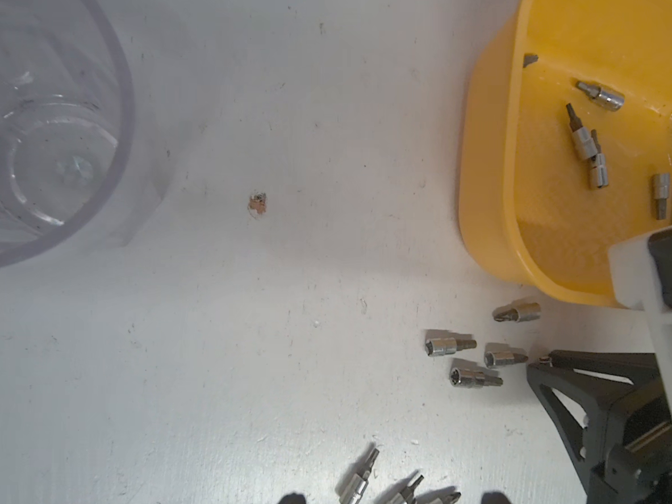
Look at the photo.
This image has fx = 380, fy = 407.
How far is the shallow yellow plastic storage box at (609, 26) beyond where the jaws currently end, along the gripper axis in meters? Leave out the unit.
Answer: 0.20
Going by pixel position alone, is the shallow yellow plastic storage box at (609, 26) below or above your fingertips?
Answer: above
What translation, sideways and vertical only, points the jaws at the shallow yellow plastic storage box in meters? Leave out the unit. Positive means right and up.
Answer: (0.15, 0.11)
